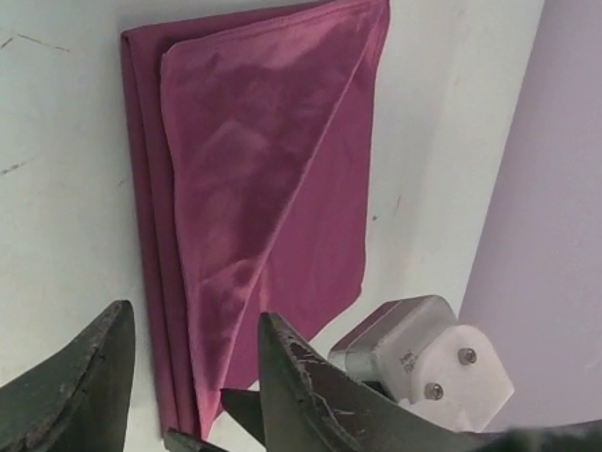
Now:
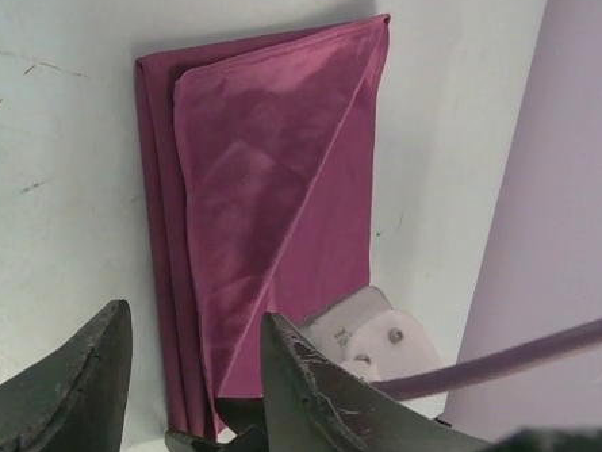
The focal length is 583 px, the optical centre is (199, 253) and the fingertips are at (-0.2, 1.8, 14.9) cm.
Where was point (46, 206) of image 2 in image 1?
[27, 189]
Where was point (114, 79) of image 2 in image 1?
[98, 53]
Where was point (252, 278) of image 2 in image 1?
[244, 262]
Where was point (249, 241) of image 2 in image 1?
[241, 225]
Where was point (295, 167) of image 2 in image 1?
[290, 147]
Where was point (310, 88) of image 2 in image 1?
[307, 65]
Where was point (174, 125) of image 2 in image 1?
[162, 102]
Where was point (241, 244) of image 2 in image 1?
[233, 228]
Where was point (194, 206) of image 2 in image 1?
[183, 188]
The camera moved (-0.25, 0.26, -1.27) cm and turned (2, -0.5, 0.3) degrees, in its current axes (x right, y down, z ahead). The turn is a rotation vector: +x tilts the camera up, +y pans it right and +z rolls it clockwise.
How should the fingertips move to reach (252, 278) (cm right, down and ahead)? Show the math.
Same point in image 1: (244, 262)
Lens distortion: small
With the camera's turn undone = (244, 262) rotated by (-2, 0.5, -0.3) degrees = (249, 282)
Shift in y = 282 − 278 = 4 px, too small to triangulate
Estimated depth ≈ 37.2 cm
Right of the camera = (x − centre x) × depth / focal length = (252 − 199) × 37.2 / 583 = 3.4 cm
Down from the camera = (y − centre y) × depth / focal length = (278 − 253) × 37.2 / 583 = 1.6 cm
From the fingertips = (right, down, depth) − fingertips = (3.4, 1.6, 37.2) − (-0.2, 1.8, 14.9) = (3.6, -0.2, 22.3) cm
Would the fingertips close on that exact spot? no
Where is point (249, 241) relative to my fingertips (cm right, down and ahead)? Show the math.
Same point in image 1: (241, 225)
Lens distortion: small
With the camera's turn undone = (241, 225) rotated by (-2, 0.5, -0.3) degrees = (246, 245)
Shift in y = 245 − 241 = 4 px, too small to triangulate
Estimated depth ≈ 36.2 cm
Right of the camera = (x − centre x) × depth / focal length = (249 − 199) × 36.2 / 583 = 3.1 cm
Down from the camera = (y − centre y) × depth / focal length = (241 − 253) × 36.2 / 583 = -0.7 cm
From the fingertips = (right, down, depth) − fingertips = (3.1, -0.7, 36.2) − (-0.2, 1.8, 14.9) = (3.3, -2.5, 21.3) cm
Would the fingertips close on that exact spot? no
